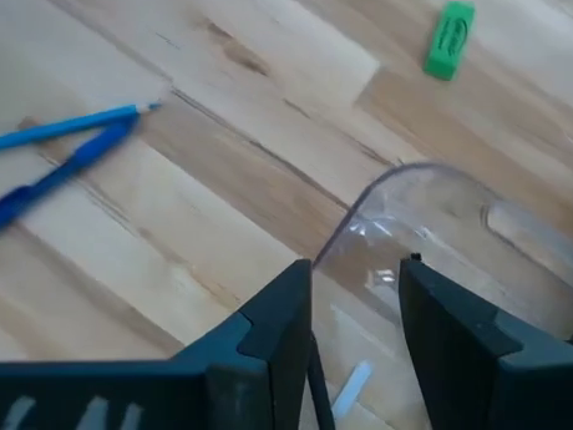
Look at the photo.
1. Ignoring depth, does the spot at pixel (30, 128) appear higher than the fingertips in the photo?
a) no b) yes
b)
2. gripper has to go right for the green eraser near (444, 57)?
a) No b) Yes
b)
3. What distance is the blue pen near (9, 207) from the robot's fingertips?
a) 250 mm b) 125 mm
a)
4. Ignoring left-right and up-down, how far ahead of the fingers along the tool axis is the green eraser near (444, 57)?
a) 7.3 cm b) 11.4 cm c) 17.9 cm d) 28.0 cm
c)
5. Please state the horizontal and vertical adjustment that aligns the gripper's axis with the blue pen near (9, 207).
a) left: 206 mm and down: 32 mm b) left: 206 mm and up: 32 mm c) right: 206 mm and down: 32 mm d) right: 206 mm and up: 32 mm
a)
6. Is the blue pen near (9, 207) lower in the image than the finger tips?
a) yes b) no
b)
